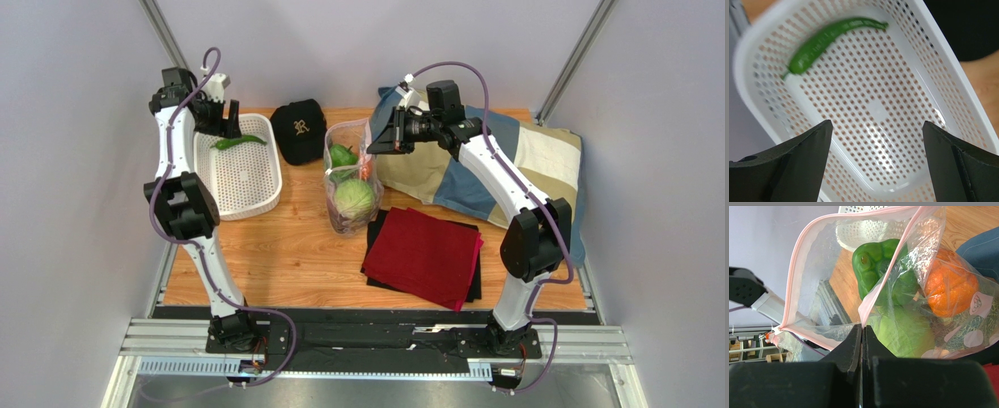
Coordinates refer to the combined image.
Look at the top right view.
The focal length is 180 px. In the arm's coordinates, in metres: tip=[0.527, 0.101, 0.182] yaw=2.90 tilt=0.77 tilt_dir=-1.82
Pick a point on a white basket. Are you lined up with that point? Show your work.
White basket: at (966, 101)
Spot straight below the gripper: (876, 103)
Gap right in the picture ~ 0.117 m
Gap up in the picture ~ 0.012 m
Picture right, in the arm's axes = (cos(yaw), sin(yaw)) = (cos(2.90), sin(2.90)) = (-0.971, 0.239)
Picture up, in the arm's axes = (-sin(yaw), cos(yaw)) = (-0.239, -0.971)
Move = gap right * picture right + gap up * picture up = 0.117 * (-0.971, 0.239) + 0.012 * (-0.239, -0.971) = (-0.116, 0.016) m
New position = tip + move = (0.527, 0.101) + (-0.116, 0.016) = (0.411, 0.117) m
Distance to move = sqrt((-0.116)**2 + 0.016**2) = 0.117 m
Lined up (within 0.02 m)? 0.117 >= 0.02, so no
